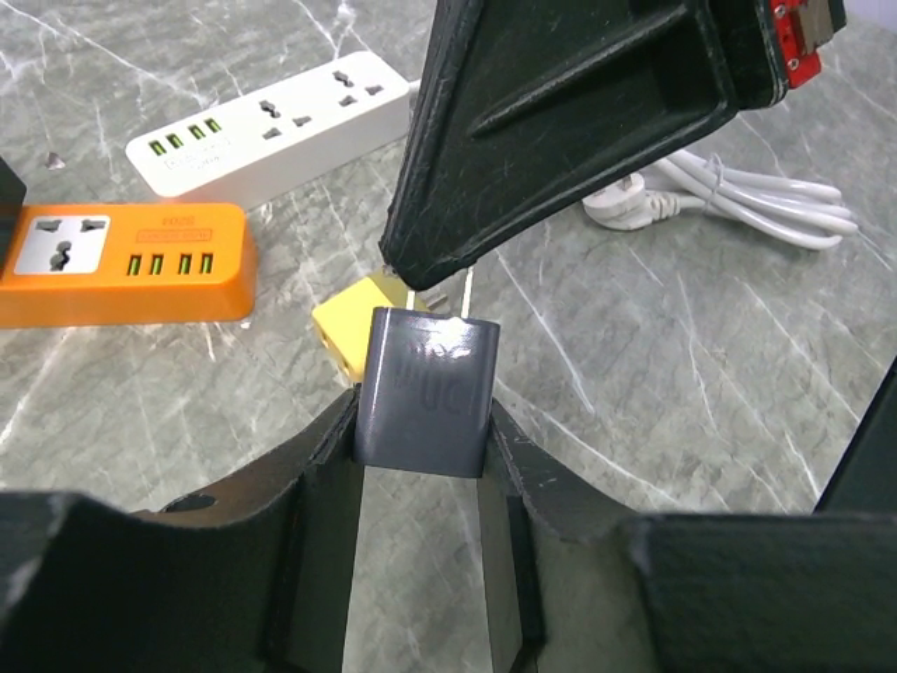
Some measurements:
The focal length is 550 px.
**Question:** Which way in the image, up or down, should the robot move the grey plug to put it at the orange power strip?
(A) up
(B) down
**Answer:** (A)

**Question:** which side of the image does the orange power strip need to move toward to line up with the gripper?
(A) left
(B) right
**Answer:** (B)

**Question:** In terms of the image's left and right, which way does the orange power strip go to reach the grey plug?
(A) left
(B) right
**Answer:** (B)

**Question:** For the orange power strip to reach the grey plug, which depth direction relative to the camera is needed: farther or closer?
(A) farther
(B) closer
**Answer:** (B)

